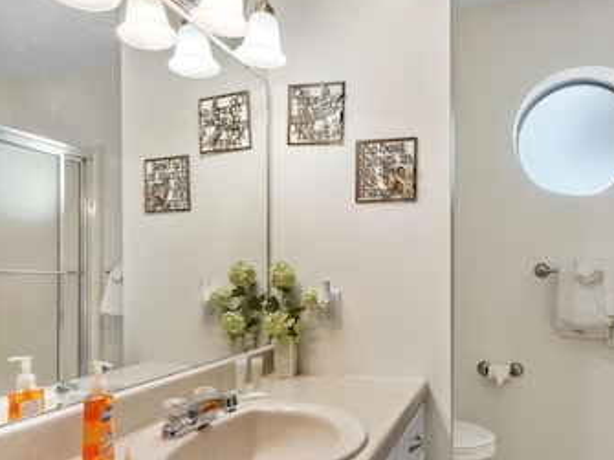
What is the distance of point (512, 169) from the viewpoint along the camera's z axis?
2224 millimetres

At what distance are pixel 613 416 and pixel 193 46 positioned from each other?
7.41 ft

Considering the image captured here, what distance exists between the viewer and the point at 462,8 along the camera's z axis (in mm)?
2385

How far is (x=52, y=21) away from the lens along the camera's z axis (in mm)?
1044

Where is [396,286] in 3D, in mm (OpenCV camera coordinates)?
(299, 187, 1482)

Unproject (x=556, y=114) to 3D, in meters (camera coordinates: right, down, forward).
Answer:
(1.31, -0.60, 2.36)

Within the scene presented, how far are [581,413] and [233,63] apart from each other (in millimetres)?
2090

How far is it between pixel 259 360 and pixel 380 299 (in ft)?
1.39

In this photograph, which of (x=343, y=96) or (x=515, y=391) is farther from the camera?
(x=515, y=391)

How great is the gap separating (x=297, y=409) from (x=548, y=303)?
153cm

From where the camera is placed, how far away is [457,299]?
7.47 ft

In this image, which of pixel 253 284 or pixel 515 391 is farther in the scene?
pixel 515 391

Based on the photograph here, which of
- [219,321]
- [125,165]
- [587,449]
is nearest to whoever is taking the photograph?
[125,165]

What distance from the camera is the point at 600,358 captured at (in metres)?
1.99

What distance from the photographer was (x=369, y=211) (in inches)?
60.6

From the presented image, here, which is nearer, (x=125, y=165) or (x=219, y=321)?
(x=125, y=165)

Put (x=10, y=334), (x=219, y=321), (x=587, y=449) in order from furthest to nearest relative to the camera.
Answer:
1. (x=587, y=449)
2. (x=219, y=321)
3. (x=10, y=334)

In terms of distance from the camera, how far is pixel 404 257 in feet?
4.86

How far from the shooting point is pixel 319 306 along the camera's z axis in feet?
5.13

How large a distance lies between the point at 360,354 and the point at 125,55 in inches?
41.1

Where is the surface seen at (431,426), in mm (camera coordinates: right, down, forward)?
(403, 627, 1415)

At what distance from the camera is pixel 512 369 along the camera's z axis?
2.12 meters

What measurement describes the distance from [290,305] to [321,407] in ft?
1.75
